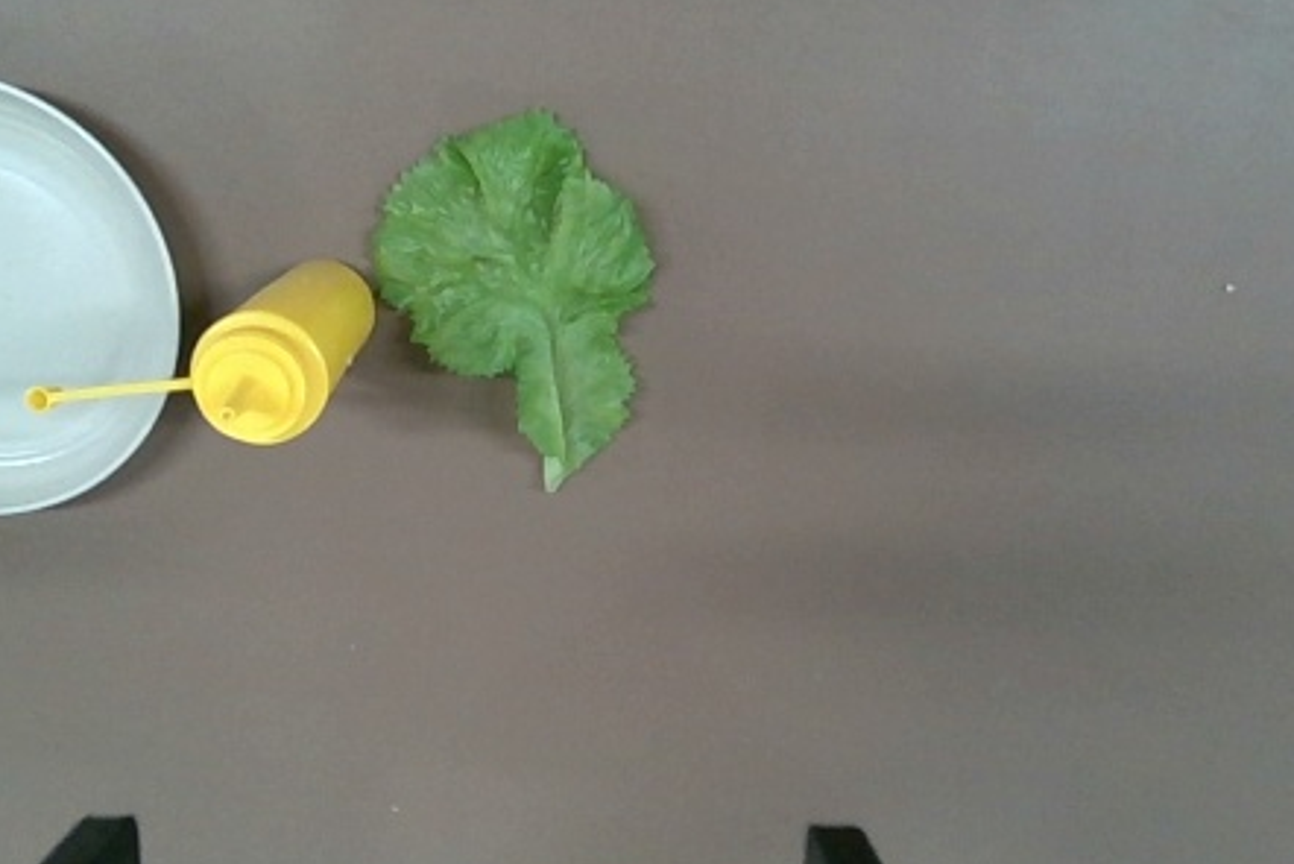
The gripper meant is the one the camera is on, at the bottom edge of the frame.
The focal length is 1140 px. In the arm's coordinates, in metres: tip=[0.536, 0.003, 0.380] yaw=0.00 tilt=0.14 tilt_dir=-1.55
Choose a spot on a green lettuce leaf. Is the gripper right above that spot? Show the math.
Green lettuce leaf: pixel (513, 259)
Spot straight below the gripper: (522, 367)
Error right in the picture ≈ -0.002 m
Error up in the picture ≈ 0.048 m
Picture right, in the arm's axes = (cos(yaw), sin(yaw)) = (cos(0.00), sin(0.00)) = (1.000, 0.000)
Picture up, in the arm's axes = (-sin(yaw), cos(yaw)) = (0.000, 1.000)
Move = error right * picture right + error up * picture up = -0.002 * (1.000, 0.000) + 0.048 * (0.000, 1.000) = (-0.002, 0.048) m
New position = tip + move = (0.536, 0.003) + (-0.002, 0.048) = (0.534, 0.051) m
Distance to move = sqrt((-0.002)^2 + 0.048^2) = 0.048 m
Lined up (within 0.02 m)? 0.048 >= 0.02, so no
